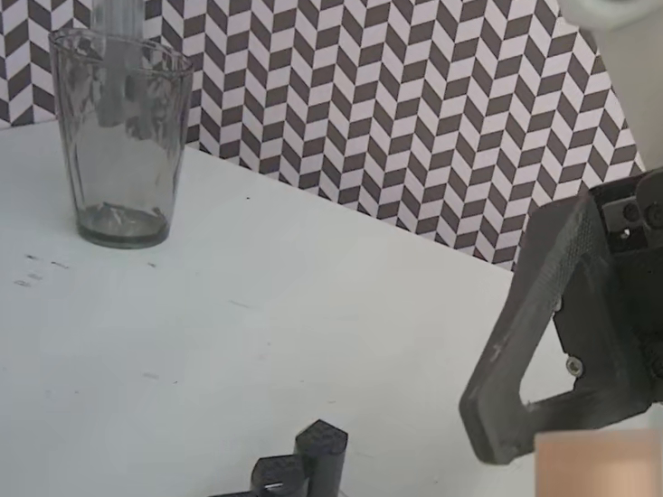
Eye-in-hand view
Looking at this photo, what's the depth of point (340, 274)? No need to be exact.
0.60 m
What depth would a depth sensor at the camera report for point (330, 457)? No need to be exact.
0.30 m
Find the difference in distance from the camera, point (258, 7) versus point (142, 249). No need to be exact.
0.17 m
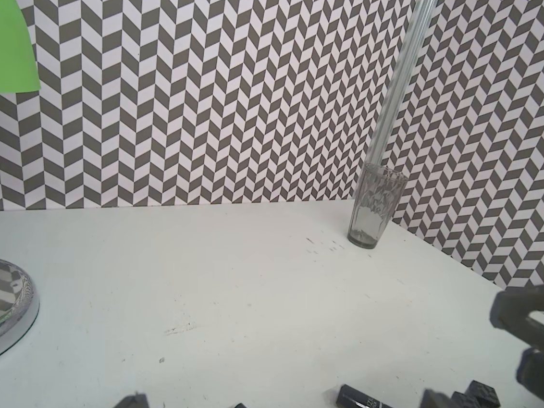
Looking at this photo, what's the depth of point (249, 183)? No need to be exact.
0.70 m
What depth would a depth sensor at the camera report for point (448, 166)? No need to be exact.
0.75 m
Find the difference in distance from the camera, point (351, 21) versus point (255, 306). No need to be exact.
0.29 m
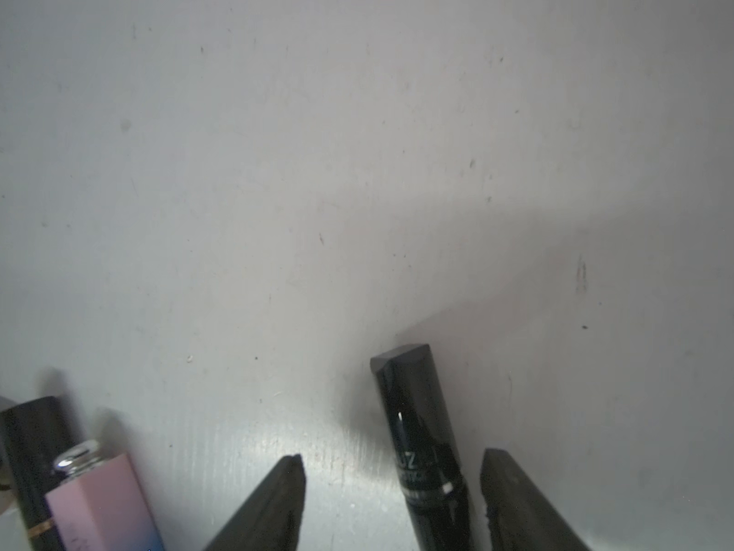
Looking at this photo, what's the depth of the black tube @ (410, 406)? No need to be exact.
0.09 m
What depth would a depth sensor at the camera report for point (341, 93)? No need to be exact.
0.12 m
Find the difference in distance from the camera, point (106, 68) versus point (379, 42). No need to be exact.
0.03 m
